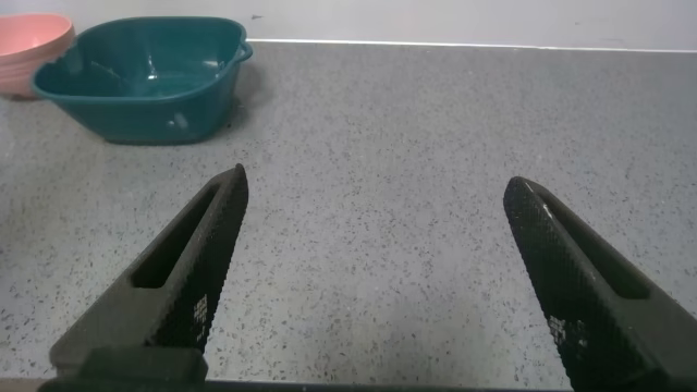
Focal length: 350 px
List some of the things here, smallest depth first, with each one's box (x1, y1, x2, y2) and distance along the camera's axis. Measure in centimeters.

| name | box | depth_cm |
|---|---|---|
| teal plastic basin | [32, 17, 253, 144] | 49.6 |
| pink bowl | [0, 14, 75, 96] | 50.8 |

